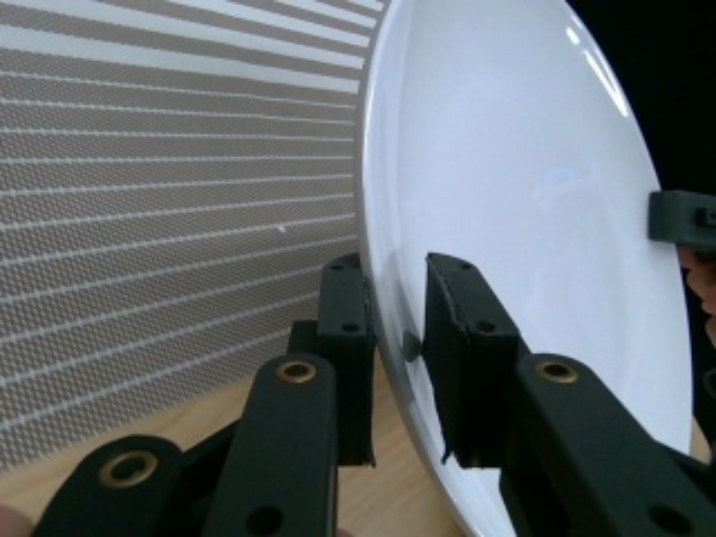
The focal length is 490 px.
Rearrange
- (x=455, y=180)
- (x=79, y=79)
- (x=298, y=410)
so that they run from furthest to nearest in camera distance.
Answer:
(x=79, y=79), (x=455, y=180), (x=298, y=410)

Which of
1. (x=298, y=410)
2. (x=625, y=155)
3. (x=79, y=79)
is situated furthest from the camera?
(x=625, y=155)

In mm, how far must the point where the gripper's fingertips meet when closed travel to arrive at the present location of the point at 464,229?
51

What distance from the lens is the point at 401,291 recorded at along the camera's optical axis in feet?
0.338

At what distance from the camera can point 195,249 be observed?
207 mm

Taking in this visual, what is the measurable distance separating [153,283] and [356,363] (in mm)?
139

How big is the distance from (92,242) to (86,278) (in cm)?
1.5

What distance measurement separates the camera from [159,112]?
8.73 inches

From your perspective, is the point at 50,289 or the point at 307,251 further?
the point at 307,251

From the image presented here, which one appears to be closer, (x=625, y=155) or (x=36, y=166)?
(x=36, y=166)

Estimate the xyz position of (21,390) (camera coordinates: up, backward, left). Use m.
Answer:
(-0.038, -0.148, 0.104)

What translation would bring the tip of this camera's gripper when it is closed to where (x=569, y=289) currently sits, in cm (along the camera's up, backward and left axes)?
(0.0, -6.9, -7.1)

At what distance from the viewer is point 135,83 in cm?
21.9

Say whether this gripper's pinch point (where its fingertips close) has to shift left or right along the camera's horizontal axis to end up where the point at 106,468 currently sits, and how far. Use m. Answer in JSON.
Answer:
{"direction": "left", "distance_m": 0.037}

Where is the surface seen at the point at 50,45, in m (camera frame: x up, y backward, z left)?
(0.092, -0.199, 0.128)

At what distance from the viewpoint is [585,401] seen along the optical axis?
0.062m

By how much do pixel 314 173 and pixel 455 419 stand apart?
0.706 ft

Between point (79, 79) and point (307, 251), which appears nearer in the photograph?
point (79, 79)

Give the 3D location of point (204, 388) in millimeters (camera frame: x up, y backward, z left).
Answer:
(-46, -186, 59)

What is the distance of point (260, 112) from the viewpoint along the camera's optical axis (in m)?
0.265

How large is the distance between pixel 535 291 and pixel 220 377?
0.408 ft

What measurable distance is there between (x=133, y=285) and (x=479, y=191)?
0.132m

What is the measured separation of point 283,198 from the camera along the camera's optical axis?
252 millimetres

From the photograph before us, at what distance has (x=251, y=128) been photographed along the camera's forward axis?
0.839ft

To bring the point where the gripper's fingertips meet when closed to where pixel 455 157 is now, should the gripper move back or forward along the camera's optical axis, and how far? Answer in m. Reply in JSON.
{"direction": "forward", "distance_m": 0.042}

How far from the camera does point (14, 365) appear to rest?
0.149 m

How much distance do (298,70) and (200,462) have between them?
0.925ft
